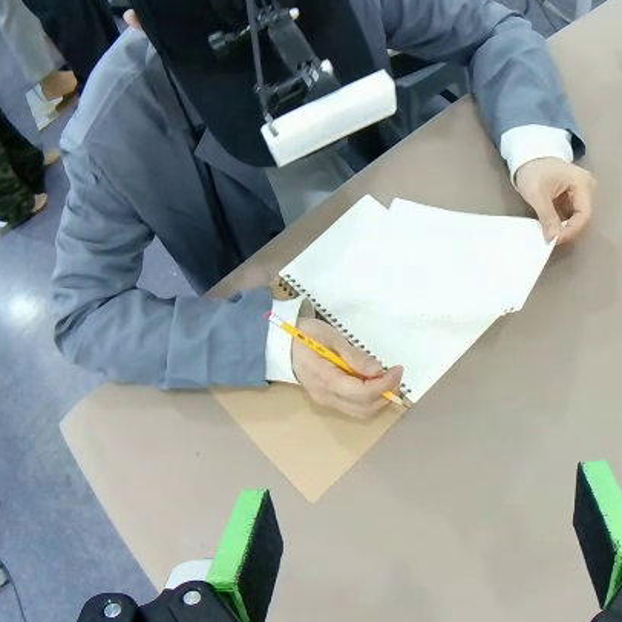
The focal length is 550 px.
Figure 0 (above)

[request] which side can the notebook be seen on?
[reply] Right
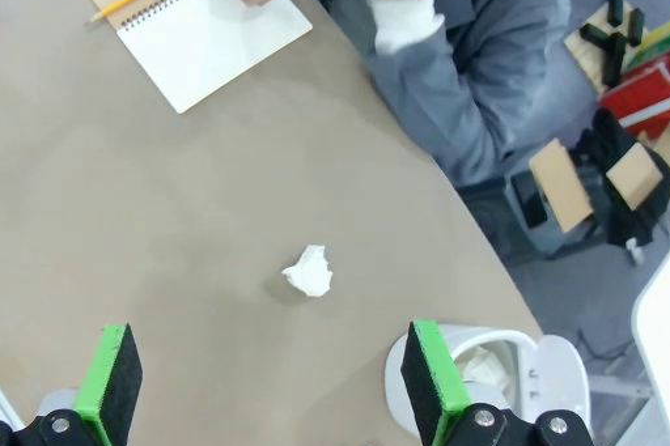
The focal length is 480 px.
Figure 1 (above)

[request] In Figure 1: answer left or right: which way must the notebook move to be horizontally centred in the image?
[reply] Right
